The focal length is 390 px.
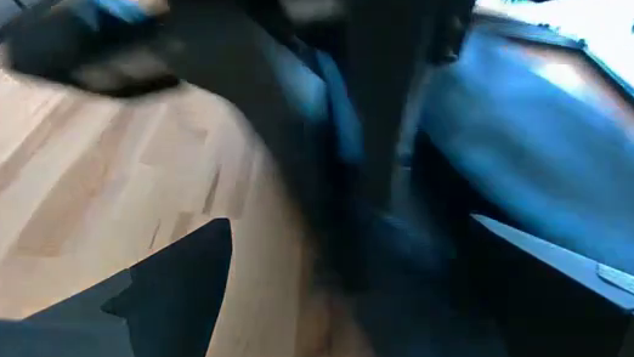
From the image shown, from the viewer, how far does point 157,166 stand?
29.7 centimetres

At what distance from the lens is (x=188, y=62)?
0.100 metres

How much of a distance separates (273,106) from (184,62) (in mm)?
26

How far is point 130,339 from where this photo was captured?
2.28 inches

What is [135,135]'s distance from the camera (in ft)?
1.042

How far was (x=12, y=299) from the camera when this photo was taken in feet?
0.697

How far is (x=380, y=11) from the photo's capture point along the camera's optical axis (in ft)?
0.277

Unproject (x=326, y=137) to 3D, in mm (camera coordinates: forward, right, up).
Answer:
(108, 2, 11)

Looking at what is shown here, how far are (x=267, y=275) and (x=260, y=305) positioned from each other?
0.021m

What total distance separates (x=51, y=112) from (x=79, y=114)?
0.022 metres

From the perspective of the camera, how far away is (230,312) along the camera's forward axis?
228mm

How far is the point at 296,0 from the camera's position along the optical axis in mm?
101

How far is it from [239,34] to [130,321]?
65 millimetres

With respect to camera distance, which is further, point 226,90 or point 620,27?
point 620,27

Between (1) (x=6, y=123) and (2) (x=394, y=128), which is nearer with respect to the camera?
(2) (x=394, y=128)

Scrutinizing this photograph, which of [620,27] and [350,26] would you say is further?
[620,27]

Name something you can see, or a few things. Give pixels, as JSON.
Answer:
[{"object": "bag", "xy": [556, 166]}]

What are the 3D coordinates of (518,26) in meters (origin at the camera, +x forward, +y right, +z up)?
(0.629, 0.325, 0.247)
